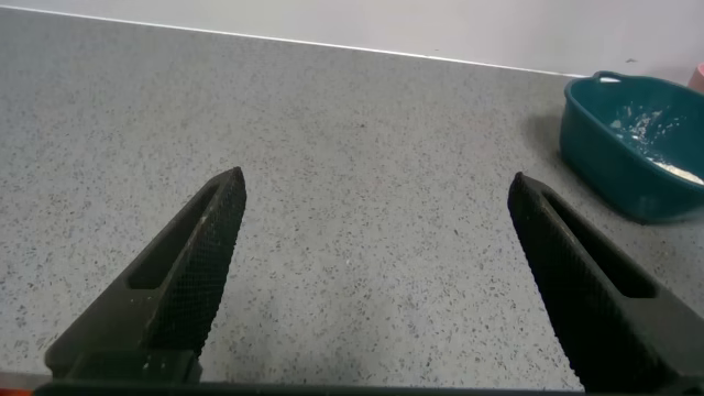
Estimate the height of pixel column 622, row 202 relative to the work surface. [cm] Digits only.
1.8

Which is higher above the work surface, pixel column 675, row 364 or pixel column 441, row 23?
pixel column 675, row 364

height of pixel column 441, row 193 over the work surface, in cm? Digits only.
0.0

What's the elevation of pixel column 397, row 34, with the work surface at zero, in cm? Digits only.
3.2

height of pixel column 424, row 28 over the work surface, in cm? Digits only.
4.6

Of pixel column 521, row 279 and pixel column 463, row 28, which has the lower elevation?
pixel column 521, row 279

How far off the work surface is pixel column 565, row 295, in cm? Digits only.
18.4

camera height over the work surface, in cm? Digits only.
26.1

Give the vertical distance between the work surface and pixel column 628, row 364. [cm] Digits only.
19.4

